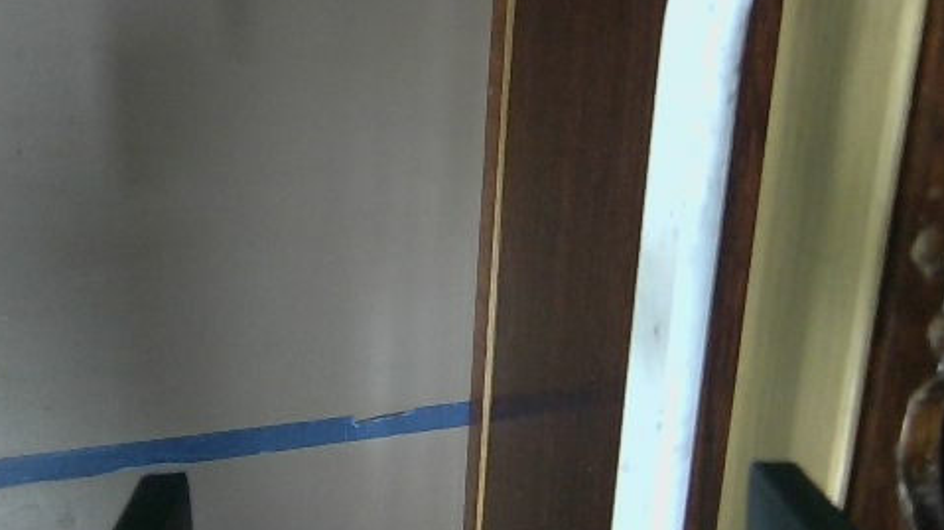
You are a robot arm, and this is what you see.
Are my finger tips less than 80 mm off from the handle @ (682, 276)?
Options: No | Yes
Yes
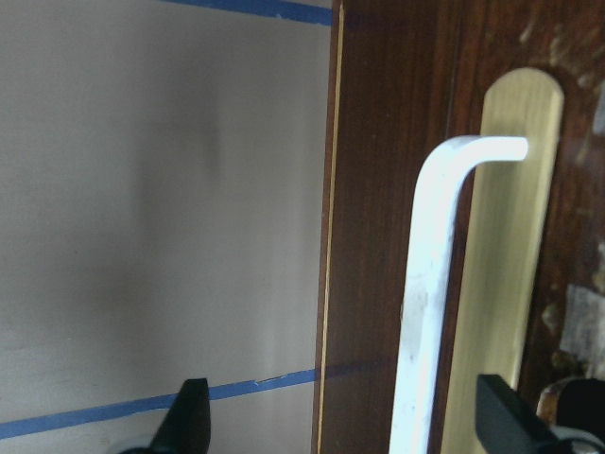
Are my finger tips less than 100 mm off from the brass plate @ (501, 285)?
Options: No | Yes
Yes
